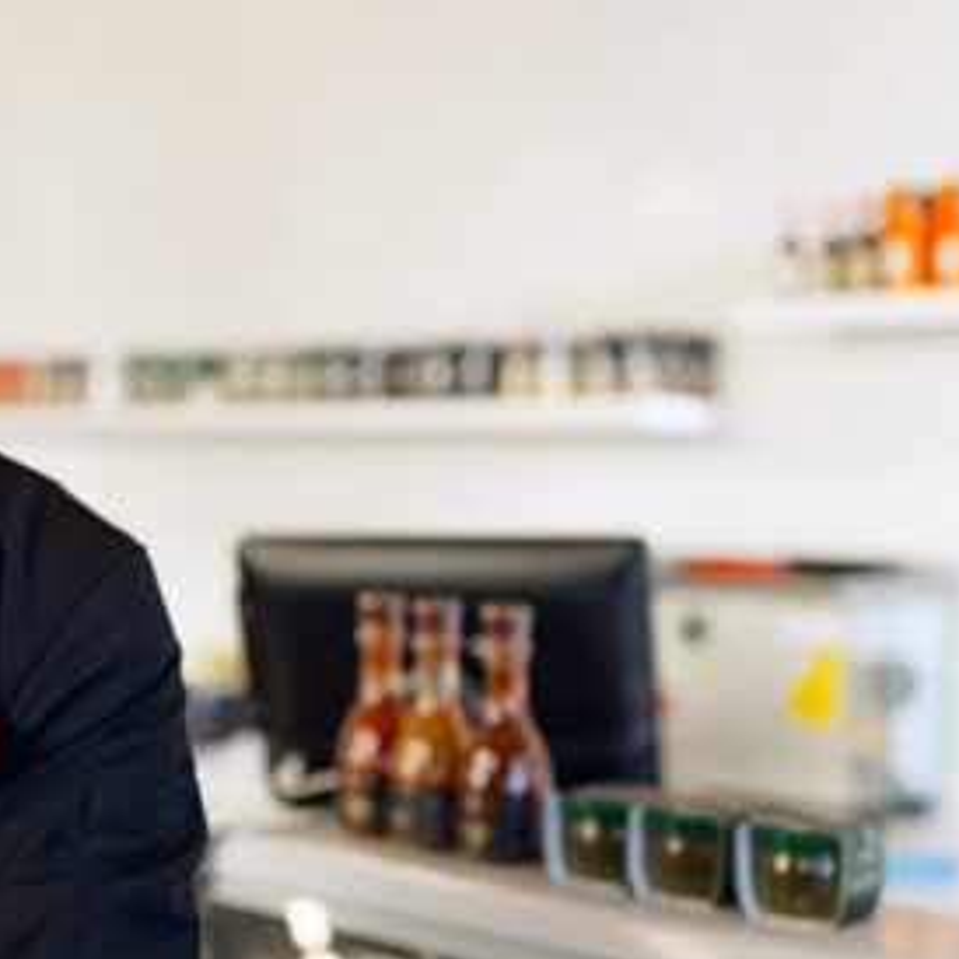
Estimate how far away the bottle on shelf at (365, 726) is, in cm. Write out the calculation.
Edges: (389, 591), (354, 831)
Physical span ≈ 26.4 cm
Span in the image = √((389 - 354)² + (831 - 591)²) = 243 px
Focal length ≈ 2280 px
Depth = focal length × physical span / span in the image = 2280 × 26.4 / 243 = 247.7 cm
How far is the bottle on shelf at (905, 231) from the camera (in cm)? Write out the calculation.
Edges: (906, 185), (905, 290)
Physical span ≈ 18.1 cm
Span in the image = √((906 - 905)² + (290 - 185)²) = 105 px
Depth = focal length × physical span / span in the image = 2280 × 18.1 / 105 = 393.0 cm
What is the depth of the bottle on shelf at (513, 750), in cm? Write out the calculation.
Edges: (524, 604), (496, 863)
Physical span ≈ 26.7 cm
Span in the image = √((524 - 496)² + (863 - 604)²) = 261 px
Depth = focal length × physical span / span in the image = 2280 × 26.7 / 261 = 233.2 cm
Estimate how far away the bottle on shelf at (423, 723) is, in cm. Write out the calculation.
Edges: (449, 598), (417, 846)
Physical span ≈ 26.2 cm
Span in the image = √((449 - 417)² + (846 - 598)²) = 250 px
Depth = focal length × physical span / span in the image = 2280 × 26.2 / 250 = 238.9 cm
